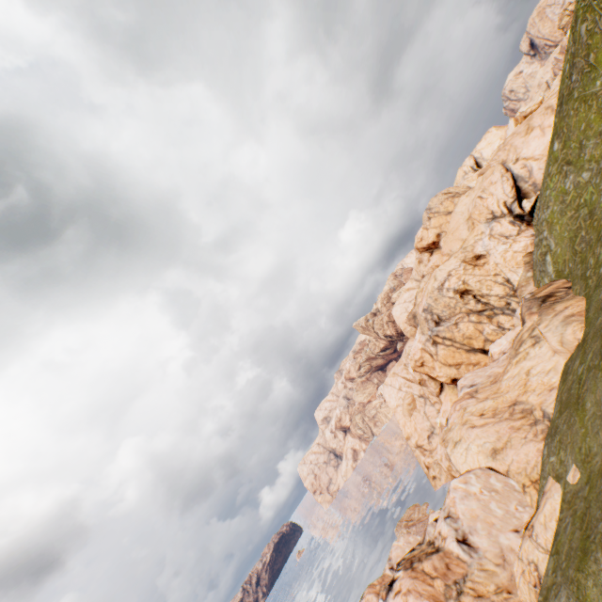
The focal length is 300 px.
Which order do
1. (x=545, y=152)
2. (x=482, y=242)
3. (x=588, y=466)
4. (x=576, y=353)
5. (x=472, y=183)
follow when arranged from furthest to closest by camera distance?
(x=472, y=183) → (x=482, y=242) → (x=545, y=152) → (x=576, y=353) → (x=588, y=466)

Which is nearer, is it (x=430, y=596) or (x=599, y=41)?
(x=430, y=596)

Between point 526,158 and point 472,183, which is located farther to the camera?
point 472,183

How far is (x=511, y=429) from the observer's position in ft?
75.7

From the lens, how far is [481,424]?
25.3 meters

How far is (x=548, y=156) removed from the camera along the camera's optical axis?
34.4 meters

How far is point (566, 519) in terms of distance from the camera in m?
14.3

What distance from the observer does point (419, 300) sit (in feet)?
218

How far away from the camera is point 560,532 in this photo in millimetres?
14430

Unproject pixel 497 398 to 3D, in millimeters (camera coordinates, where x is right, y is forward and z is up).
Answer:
(17521, 26891, -8697)

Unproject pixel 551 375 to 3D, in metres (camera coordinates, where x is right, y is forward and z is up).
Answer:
(19.61, 23.55, -5.85)

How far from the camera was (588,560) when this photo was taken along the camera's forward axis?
1103 centimetres

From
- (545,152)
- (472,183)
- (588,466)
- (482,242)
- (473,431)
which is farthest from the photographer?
(472,183)

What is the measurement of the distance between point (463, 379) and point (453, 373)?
14.4 m

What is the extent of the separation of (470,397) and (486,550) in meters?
14.8

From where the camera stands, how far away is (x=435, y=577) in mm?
16938

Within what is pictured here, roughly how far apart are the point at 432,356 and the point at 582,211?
99.7ft

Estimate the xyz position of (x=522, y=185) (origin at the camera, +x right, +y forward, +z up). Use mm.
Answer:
(32496, 44156, 16904)

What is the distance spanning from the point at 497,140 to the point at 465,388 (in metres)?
64.7

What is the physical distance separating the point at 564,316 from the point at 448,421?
46.9 ft

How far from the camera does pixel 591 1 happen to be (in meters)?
26.8

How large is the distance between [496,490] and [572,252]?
22737 millimetres

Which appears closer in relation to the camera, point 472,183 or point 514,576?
point 514,576
